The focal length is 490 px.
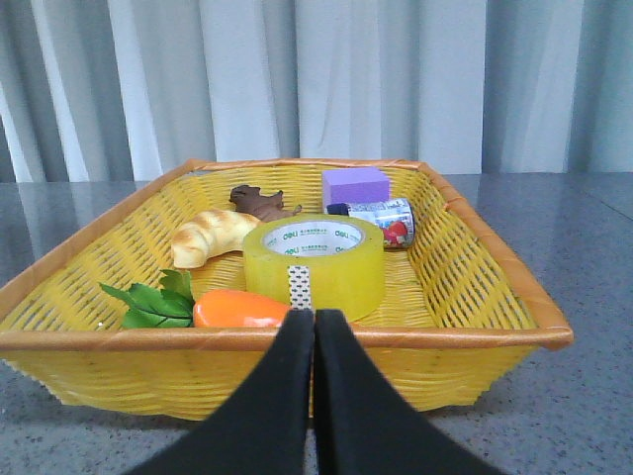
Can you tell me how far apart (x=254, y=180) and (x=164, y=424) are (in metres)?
0.334

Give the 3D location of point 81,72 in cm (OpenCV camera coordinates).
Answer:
(-34.5, -22.8, 73.2)

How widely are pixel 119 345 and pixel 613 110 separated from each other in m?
0.756

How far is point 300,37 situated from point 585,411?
56.5cm

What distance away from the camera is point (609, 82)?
0.702 metres

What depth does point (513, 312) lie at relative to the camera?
0.834 feet

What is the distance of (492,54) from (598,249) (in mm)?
354

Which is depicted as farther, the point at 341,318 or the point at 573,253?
the point at 573,253

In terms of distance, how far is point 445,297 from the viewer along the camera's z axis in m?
0.343

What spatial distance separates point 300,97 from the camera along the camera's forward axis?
2.319 ft

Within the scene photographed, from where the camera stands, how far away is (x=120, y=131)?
0.774 m

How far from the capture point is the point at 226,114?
727 millimetres

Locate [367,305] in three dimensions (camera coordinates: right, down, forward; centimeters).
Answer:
(3.9, 5.7, 35.2)

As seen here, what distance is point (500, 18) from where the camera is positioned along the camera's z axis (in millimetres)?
681

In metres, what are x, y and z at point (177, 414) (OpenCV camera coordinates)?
(-0.070, 0.097, 0.254)

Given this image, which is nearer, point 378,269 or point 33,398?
point 33,398

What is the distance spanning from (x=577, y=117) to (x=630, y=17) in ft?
0.471

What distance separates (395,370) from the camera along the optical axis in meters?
0.228

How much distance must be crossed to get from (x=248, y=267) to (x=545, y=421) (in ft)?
0.683

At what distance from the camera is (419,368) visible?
0.228 meters

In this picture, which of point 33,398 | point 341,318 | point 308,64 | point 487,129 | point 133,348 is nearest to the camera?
point 341,318

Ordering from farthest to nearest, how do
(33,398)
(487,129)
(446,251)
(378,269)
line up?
(487,129) > (446,251) > (378,269) > (33,398)

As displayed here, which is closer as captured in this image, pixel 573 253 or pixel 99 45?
pixel 573 253
